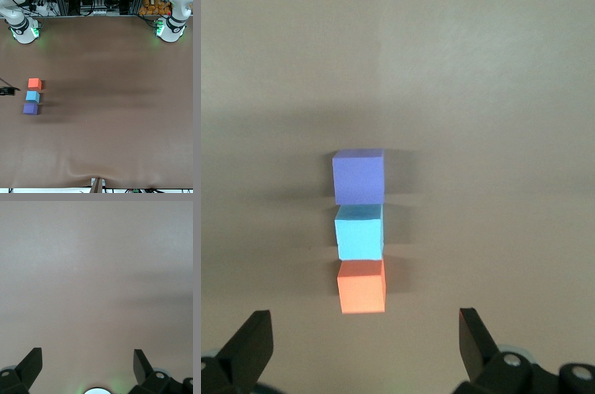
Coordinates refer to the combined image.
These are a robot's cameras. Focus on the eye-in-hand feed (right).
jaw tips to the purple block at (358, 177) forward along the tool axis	22.7 centimeters
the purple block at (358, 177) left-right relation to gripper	left
